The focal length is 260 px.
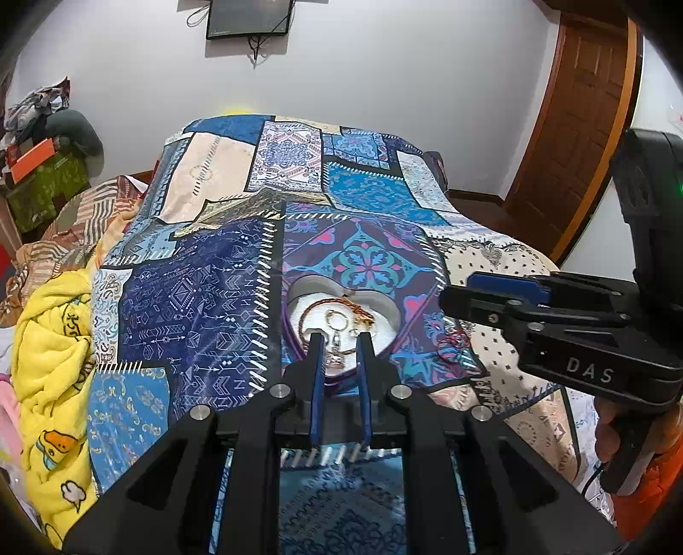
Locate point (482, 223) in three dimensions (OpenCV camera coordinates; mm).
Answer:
(1044, -387, 1737)

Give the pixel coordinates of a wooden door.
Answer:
(585, 119)

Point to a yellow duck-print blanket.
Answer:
(51, 376)

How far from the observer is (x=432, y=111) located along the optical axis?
1352 millimetres

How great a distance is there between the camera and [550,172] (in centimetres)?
139.2

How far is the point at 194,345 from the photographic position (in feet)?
0.635

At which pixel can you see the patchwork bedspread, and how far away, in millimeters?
[222, 299], 230 millimeters

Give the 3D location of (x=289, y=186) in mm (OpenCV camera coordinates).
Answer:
(-113, -187, 524)

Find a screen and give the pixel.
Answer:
(250, 16)

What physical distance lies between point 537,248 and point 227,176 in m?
2.080

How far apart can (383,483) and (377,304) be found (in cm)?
15.3

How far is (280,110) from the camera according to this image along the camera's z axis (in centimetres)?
117.7

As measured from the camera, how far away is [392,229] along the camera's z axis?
0.348 m

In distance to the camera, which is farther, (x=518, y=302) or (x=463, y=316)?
(x=463, y=316)

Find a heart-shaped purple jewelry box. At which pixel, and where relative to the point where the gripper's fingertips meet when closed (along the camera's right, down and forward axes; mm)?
[386,309], offset (40, -4, 102)

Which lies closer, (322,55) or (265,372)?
(265,372)

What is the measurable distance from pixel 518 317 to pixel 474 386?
0.493 feet

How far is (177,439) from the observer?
0.051 meters

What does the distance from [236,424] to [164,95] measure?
61.44 inches

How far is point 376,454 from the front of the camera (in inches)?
5.99

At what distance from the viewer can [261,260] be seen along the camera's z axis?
26.9 cm

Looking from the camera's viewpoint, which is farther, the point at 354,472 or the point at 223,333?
the point at 223,333
